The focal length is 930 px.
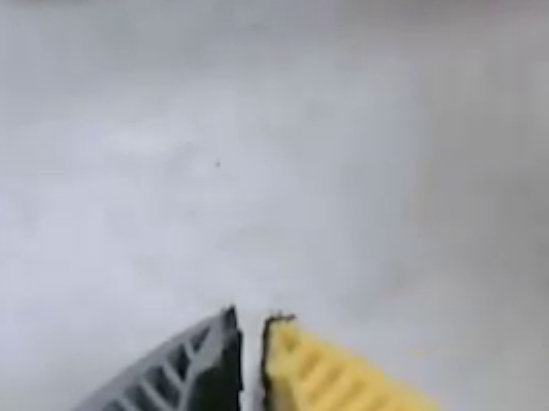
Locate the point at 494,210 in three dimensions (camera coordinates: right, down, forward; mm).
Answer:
(43, 1, 180)

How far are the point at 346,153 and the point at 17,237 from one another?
0.233 feet

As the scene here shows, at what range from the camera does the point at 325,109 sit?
0.195 m

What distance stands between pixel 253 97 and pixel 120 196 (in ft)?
0.116

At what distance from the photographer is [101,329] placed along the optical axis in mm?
186

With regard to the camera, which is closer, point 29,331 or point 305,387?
point 305,387

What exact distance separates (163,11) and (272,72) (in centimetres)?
3.2

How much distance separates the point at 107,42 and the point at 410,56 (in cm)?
6.9

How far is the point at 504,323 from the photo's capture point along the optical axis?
0.171 m

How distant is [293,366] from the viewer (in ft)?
0.409

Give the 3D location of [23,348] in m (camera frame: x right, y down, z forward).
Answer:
(-0.050, 0.028, 0.187)

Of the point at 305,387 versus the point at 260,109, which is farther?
the point at 260,109

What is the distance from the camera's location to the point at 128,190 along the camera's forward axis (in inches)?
7.73

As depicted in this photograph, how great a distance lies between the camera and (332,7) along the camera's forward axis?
20.4 cm

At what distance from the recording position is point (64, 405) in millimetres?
181

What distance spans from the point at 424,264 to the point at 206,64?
0.066 m

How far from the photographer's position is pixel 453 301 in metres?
0.175

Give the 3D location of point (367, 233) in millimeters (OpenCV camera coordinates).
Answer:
(18, 5, 183)

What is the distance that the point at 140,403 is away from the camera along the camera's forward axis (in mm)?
115

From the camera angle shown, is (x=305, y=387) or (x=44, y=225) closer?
(x=305, y=387)

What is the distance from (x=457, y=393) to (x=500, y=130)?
0.054 m
